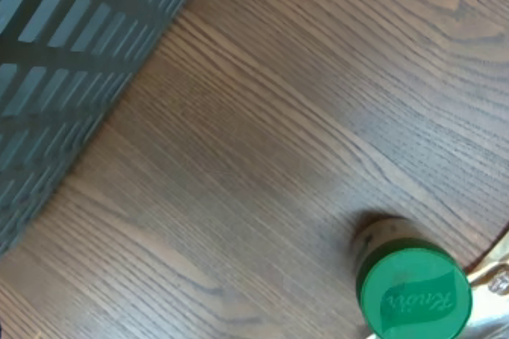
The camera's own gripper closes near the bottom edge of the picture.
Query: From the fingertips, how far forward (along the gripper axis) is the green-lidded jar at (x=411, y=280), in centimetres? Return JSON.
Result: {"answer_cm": 16.4}
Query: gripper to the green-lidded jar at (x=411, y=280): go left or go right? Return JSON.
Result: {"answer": "right"}
